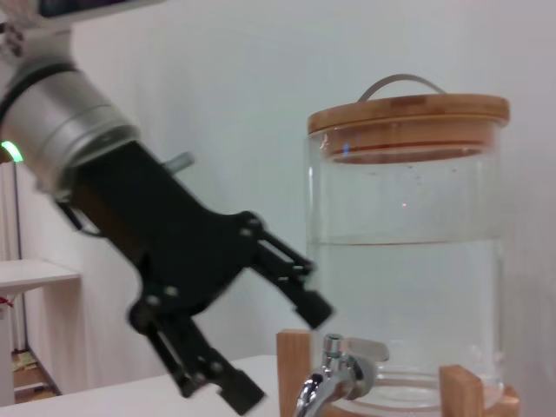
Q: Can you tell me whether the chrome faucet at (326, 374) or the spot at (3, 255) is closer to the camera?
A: chrome faucet at (326, 374)
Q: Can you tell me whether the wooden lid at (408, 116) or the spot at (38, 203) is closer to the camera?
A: wooden lid at (408, 116)
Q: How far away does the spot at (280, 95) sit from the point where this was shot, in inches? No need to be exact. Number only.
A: 31
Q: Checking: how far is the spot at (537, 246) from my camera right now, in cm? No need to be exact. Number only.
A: 49
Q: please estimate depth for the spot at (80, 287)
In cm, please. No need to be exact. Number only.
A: 169
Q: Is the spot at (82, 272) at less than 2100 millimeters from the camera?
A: Yep.
